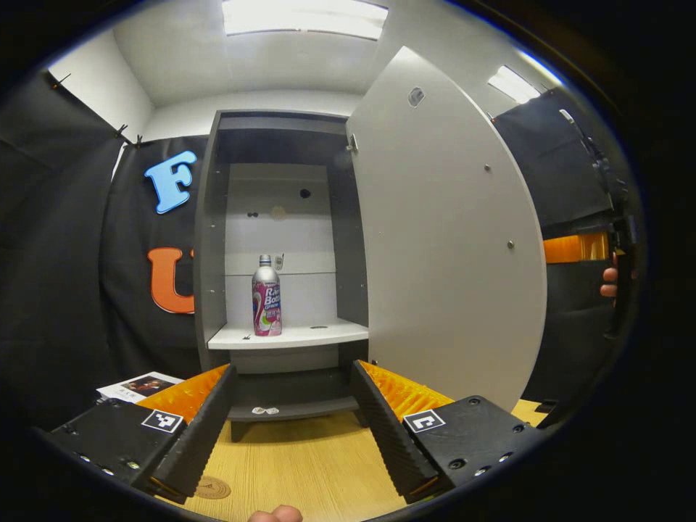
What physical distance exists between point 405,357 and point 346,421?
36.6 centimetres

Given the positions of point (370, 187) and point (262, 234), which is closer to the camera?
point (370, 187)

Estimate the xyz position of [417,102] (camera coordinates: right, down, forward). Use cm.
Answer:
(13.3, -29.1, 28.7)

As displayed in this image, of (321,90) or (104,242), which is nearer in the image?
(104,242)

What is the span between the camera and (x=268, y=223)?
675mm

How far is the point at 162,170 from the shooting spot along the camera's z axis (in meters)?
0.74

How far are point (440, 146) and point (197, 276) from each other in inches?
18.17

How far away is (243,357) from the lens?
562 mm

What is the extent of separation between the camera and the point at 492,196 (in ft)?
0.72

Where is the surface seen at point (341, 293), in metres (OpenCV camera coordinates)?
(-0.019, 0.109, 0.686)

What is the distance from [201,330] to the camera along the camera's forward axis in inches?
13.09

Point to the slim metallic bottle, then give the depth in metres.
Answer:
(267, 305), 0.444 metres

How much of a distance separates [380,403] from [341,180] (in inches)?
24.85

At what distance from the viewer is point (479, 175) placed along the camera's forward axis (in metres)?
0.23

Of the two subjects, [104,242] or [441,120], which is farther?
[104,242]

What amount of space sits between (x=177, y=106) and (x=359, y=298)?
2.18m

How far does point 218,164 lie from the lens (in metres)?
0.47

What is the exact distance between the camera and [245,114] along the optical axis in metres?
0.43
